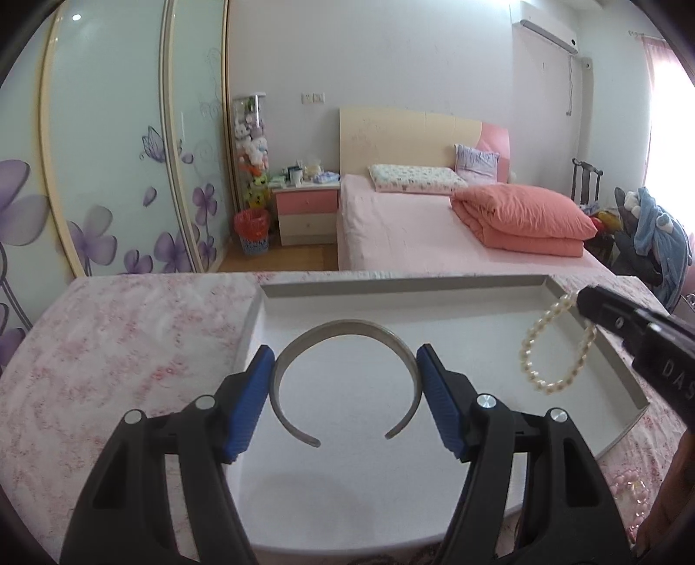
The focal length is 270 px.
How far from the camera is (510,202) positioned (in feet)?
3.181

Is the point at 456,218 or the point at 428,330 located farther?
the point at 456,218

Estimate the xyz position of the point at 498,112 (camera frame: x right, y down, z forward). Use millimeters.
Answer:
(1342, -1507, 1705)

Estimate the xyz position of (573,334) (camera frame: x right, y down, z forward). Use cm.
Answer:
(24.5, 5.4, 20.6)

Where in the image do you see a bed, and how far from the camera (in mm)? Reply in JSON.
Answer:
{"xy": [413, 235], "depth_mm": 1125}

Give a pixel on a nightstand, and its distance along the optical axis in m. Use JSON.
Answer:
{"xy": [306, 209], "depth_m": 1.822}

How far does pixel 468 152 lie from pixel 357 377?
84.19 inches

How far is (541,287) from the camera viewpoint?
0.260m

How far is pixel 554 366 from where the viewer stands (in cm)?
18.5

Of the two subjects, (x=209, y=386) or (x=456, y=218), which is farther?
(x=456, y=218)

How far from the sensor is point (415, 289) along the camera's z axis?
25.1cm

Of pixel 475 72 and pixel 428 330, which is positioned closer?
pixel 428 330

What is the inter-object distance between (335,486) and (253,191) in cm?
202.9

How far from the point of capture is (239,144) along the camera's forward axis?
1.660 meters

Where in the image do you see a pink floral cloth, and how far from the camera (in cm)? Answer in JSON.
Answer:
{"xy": [130, 348], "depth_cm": 20.1}

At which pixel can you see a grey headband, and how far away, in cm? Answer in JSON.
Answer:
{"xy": [343, 330], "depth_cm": 13.0}

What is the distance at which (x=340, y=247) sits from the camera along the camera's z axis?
1.490 m

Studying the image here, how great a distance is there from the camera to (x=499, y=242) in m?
1.027

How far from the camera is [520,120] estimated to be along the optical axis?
5.651 ft

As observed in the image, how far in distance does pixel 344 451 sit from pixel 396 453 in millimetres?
33

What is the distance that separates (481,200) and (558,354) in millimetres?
1074

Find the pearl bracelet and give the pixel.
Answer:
(552, 348)

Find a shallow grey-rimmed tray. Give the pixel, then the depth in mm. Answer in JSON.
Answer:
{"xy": [404, 289], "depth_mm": 250}
